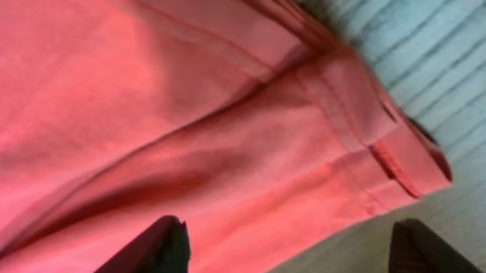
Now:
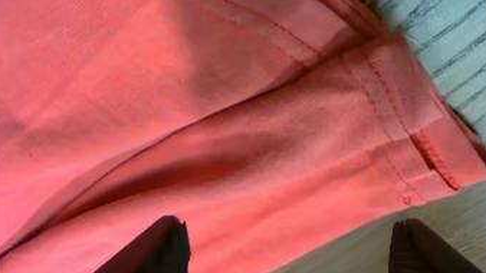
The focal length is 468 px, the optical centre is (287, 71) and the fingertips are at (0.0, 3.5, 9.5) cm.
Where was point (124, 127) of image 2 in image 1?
[82, 149]
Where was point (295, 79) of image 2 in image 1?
[251, 96]
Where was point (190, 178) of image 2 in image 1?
[152, 197]
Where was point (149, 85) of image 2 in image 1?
[105, 107]
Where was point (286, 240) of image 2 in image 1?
[256, 255]
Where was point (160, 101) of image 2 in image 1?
[117, 122]
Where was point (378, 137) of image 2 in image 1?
[337, 149]
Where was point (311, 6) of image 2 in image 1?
[263, 24]
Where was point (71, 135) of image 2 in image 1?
[28, 159]
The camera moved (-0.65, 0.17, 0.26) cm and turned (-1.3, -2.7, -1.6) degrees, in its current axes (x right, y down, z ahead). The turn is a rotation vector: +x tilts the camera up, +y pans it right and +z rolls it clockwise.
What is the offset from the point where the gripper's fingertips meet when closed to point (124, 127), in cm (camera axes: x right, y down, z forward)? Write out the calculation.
Same point in image 1: (82, 149)
Lens distortion: small
Without the rotation = (82, 149) rotated by (1.3, 2.7, 1.6) degrees = (107, 131)
Shift in x = 107 - 124 = -17 px
Pixels from centre = 107 - 287 = -180 px
Depth = (focal length * move right - pixels from centre * move ahead) / shift = (468 * (-0.65) - (-180) * 0.26) / (-17) = (-304.2 - (-46.8)) / (-17) = -257.4 / (-17) = 15.1 cm
Right of the camera = (x - centre x) * depth / focal length = (124 - 287) * 15.1 / 468 = -5.3 cm
Down from the camera = (y - centre y) * depth / focal length = (127 - 71) * 15.1 / 468 = 1.8 cm
Offset = (right, down, depth) - fingertips = (-5.3, 1.8, 15.1) - (0.0, 3.5, 9.5) = (-5.3, -1.7, 5.6) cm
Would the fingertips close on that exact spot? no
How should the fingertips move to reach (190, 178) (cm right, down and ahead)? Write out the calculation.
Same point in image 1: (152, 197)
Lens distortion: small
Without the rotation = (152, 197) rotated by (1.3, 2.7, 1.6) degrees = (173, 181)
Shift in x = 173 - 190 = -17 px
Pixels from centre = 173 - 287 = -114 px
Depth = (focal length * move right - pixels from centre * move ahead) / shift = (468 * (-0.65) - (-114) * 0.26) / (-17) = (-304.2 - (-29.64)) / (-17) = -274.56 / (-17) = 16.2 cm
Right of the camera = (x - centre x) * depth / focal length = (190 - 287) * 16.2 / 468 = -3.4 cm
Down from the camera = (y - centre y) * depth / focal length = (178 - 71) * 16.2 / 468 = 3.7 cm
Offset = (right, down, depth) - fingertips = (-3.4, 3.7, 16.2) - (0.0, 3.5, 9.5) = (-3.4, 0.2, 6.7) cm
Would the fingertips close on that exact spot? no
